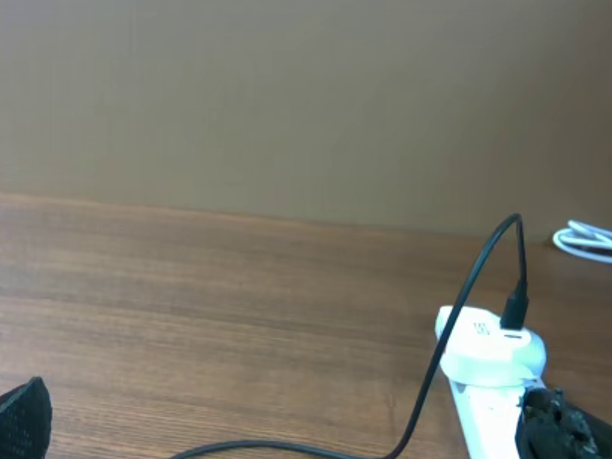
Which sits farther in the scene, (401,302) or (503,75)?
(503,75)

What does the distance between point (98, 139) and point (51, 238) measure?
146mm

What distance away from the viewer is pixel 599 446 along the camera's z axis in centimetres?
7.3

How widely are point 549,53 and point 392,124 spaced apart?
187 millimetres

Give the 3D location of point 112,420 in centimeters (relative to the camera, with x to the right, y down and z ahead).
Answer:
(-12.9, 12.8, 31.8)

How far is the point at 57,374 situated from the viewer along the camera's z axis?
0.351m

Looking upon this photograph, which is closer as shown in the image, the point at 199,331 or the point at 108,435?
the point at 108,435

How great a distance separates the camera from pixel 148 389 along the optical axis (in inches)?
13.64

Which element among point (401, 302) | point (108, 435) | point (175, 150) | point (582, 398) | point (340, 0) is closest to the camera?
point (108, 435)

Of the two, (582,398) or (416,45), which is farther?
(416,45)

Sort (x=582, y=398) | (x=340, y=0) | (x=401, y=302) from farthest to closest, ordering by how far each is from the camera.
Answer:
(x=340, y=0)
(x=401, y=302)
(x=582, y=398)

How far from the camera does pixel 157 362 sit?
1.226ft

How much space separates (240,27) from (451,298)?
37.8 cm

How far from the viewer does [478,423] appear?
1.050ft

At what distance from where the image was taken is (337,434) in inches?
12.93

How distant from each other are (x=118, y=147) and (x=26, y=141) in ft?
0.408

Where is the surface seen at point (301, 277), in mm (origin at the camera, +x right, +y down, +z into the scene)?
(-5, 50, 512)

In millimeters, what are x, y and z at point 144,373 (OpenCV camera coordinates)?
(-122, 109, 362)

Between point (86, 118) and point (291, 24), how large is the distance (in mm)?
282

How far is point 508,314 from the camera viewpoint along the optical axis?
0.355 meters

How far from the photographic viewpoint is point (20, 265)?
0.482 meters

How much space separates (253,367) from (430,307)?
196mm

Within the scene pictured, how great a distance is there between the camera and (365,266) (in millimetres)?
546
